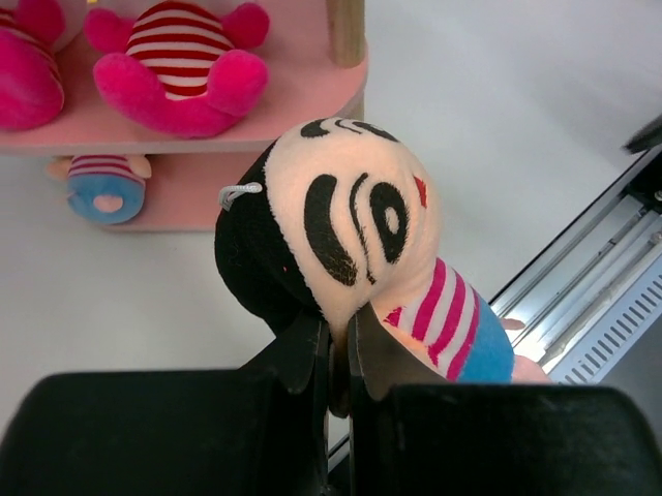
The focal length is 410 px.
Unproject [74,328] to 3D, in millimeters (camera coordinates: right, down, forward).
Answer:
(-312, 95, 478)

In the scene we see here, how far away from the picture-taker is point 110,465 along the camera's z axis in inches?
1.18

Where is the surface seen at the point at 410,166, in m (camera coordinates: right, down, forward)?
(0.026, -0.029, 0.142)

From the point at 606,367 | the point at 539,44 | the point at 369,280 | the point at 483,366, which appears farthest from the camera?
the point at 539,44

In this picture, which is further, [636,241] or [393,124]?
[393,124]

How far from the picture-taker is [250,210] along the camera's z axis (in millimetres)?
124

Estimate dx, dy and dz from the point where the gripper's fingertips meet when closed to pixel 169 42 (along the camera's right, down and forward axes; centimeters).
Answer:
(-11.9, -16.5, 13.4)

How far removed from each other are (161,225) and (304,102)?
0.269m

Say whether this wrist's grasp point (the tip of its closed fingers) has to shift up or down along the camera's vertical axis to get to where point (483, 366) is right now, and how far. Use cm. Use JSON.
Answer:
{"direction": "down", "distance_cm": 2.9}

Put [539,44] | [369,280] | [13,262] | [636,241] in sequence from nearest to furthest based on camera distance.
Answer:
[369,280] → [636,241] → [13,262] → [539,44]

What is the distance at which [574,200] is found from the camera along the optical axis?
0.496 metres

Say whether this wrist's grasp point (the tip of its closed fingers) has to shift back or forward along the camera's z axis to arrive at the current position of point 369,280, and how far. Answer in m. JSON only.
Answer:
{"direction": "back", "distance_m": 0.030}

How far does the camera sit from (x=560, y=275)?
1.510 feet

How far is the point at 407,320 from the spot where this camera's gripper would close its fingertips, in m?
0.029

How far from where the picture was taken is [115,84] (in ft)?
0.854

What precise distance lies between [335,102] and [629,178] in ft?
1.337

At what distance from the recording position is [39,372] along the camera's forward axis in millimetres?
460

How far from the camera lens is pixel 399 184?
0.131 meters

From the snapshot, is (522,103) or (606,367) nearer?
(606,367)

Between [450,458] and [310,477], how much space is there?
4.7 centimetres

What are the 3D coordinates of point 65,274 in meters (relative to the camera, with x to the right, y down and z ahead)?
(-0.342, 0.033, 0.506)

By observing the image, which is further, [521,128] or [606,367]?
[521,128]

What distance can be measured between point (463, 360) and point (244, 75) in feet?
0.755

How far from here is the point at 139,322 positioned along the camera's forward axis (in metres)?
0.475

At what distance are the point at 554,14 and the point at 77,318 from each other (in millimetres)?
802

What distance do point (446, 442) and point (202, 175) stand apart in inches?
21.06

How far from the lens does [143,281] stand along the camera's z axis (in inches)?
19.48
